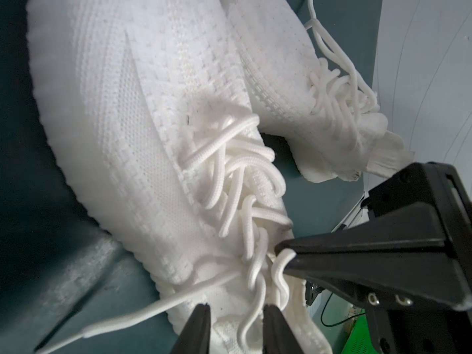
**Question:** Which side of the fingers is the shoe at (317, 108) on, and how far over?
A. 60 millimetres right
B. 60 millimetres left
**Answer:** A

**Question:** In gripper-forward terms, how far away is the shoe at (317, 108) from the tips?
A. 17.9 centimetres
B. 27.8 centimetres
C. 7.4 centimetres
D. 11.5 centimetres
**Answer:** D

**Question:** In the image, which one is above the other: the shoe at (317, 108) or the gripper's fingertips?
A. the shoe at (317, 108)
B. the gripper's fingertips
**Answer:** A

